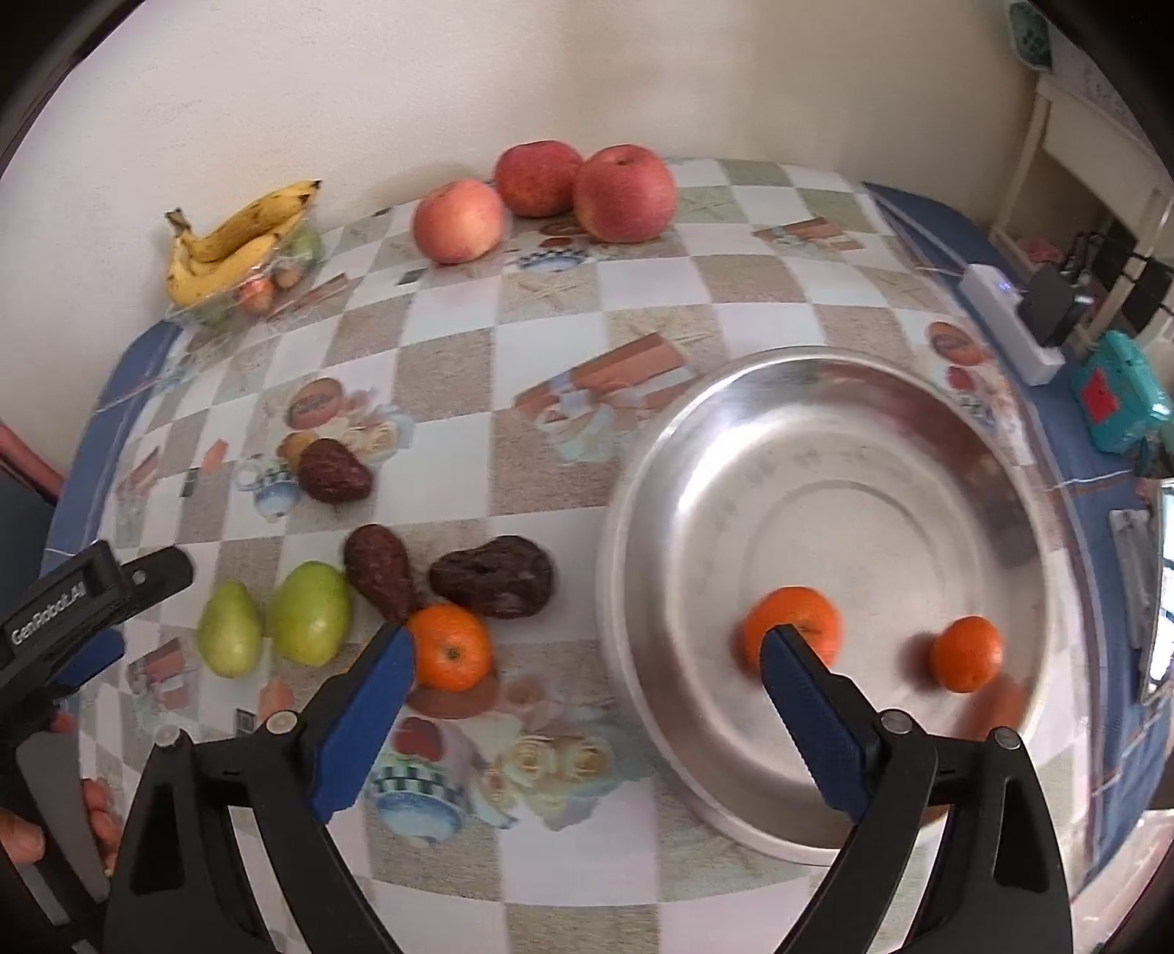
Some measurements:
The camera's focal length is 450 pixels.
Prompt: I'm wondering whether the wrinkled dark-brown date at pixel (503, 577) is less wide than 0.68 in.
Response: no

Prompt: Where along the depth axis is the steel bowl at pixel (821, 468), counting from the camera (inches)?
Response: roughly 7.9 in

